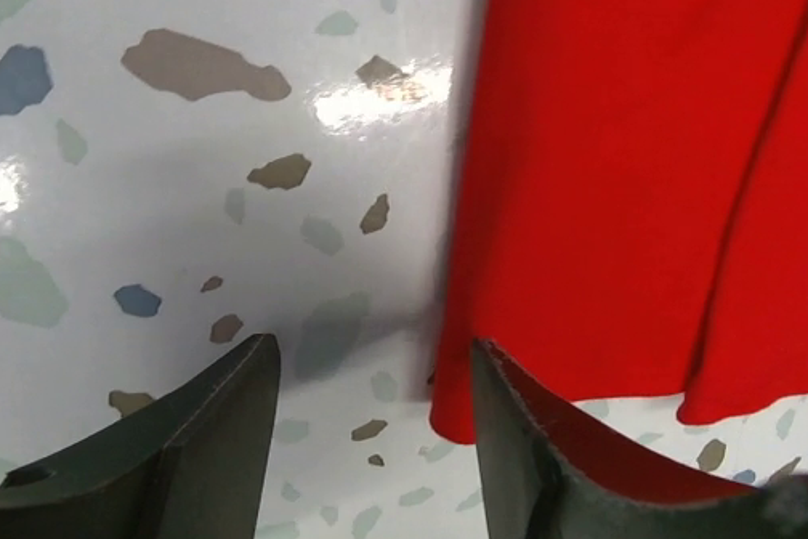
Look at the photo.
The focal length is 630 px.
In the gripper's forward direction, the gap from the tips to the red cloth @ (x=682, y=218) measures 1.8 inches.
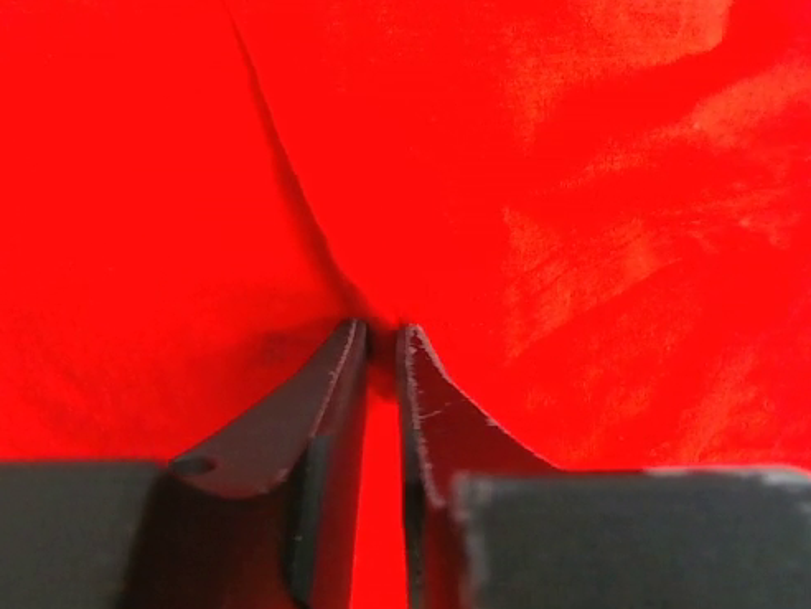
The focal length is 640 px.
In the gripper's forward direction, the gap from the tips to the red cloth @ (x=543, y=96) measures 1.8 inches.
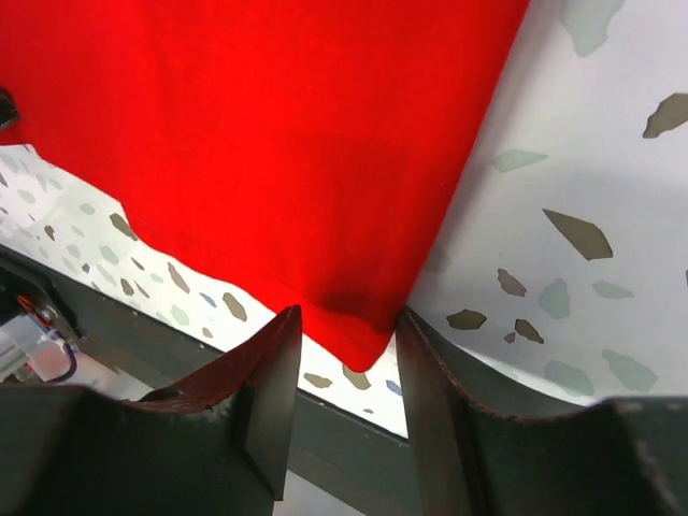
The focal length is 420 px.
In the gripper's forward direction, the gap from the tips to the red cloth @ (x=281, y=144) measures 1.0 inches.
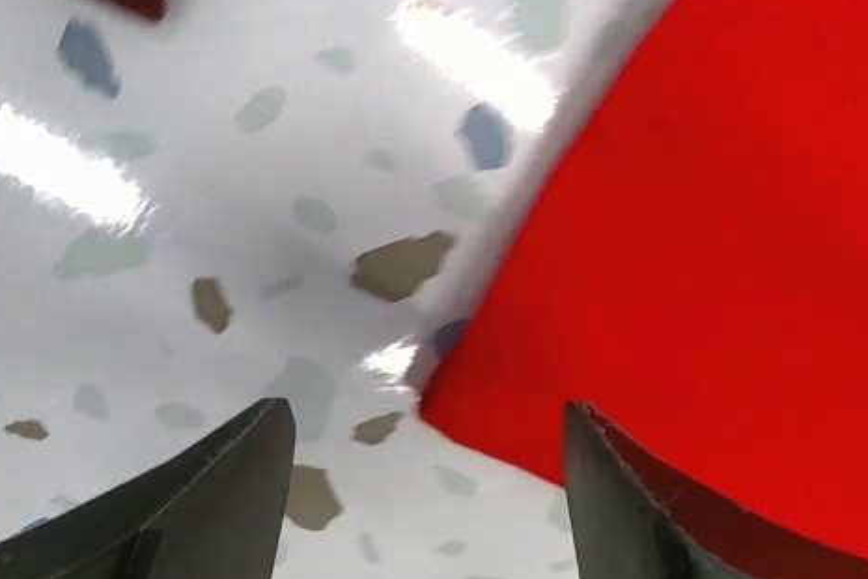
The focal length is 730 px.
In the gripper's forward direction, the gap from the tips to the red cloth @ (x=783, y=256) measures 2.4 inches.
